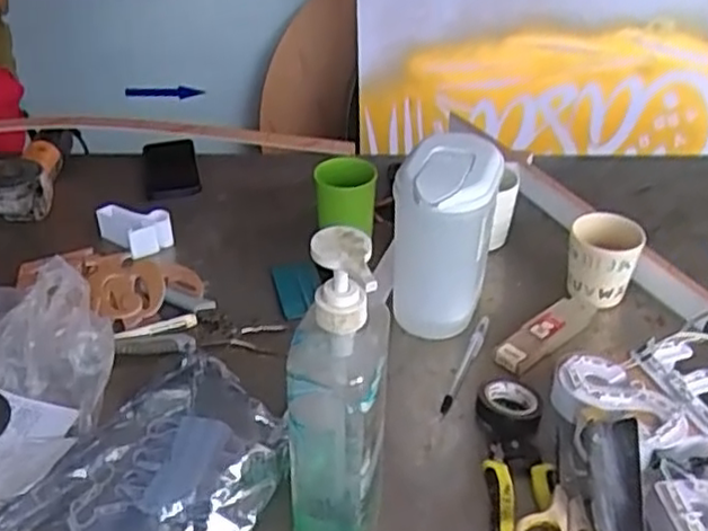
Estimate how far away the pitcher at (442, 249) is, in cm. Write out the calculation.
Edge pixels: (456, 132), (420, 338)
Actual span across the view ≈ 21.9 cm
Apparent span = √((456 − 420)² + (338 − 132)²) = 209 px
Focal length ≈ 760 px
Depth = focal length × actual span ÷ apparent span = 760 × 21.9 ÷ 209 = 79.6 cm
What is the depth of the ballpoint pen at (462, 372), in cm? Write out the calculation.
Edge pixels: (487, 316), (443, 416)
Actual span across the view ≈ 11.2 cm
Apparent span = √((487 − 443)² + (416 − 316)²) = 109 px
Depth = focal length × actual span ÷ apparent span = 760 × 11.2 ÷ 109 = 78.1 cm
